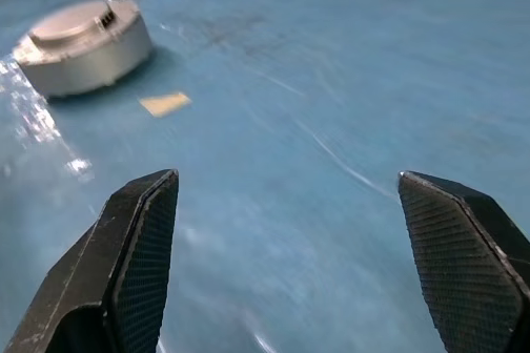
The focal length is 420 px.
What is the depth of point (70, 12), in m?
0.321
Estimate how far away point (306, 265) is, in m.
0.154
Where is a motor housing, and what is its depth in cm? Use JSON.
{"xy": [83, 50], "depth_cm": 28.1}
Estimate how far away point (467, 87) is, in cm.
21.5
